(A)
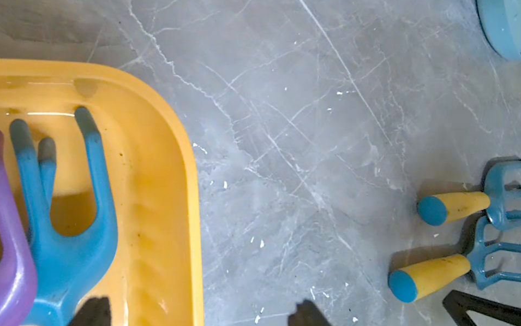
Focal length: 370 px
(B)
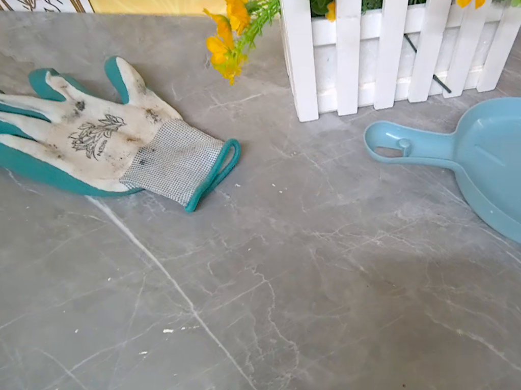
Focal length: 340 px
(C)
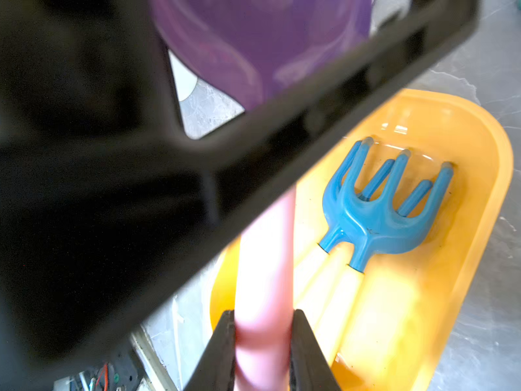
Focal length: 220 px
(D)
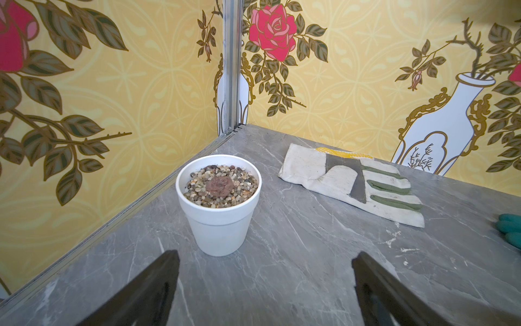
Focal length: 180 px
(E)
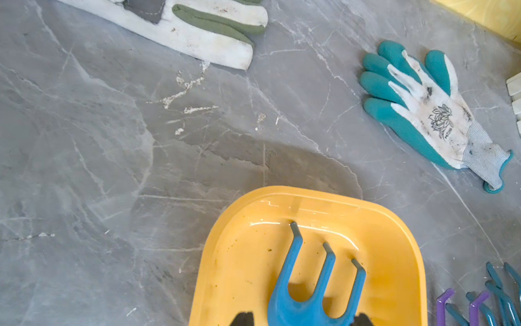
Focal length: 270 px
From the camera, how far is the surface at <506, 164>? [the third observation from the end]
From where the picture was taken, the surface at <506, 164> is about 13.1 cm away.
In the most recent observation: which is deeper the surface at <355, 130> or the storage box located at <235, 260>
Ranking the surface at <355, 130> and the storage box located at <235, 260> by depth, the farther comes out as the surface at <355, 130>.
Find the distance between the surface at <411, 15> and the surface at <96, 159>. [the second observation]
The Euclidean distance from the surface at <411, 15> to the surface at <96, 159> measures 27.3 cm.
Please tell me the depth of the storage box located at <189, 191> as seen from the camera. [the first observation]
The storage box located at <189, 191> lies at roughly 16.6 cm from the camera.
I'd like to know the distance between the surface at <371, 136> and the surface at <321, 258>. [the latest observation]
A straight line from the surface at <371, 136> to the surface at <321, 258> would be 14.1 cm long.
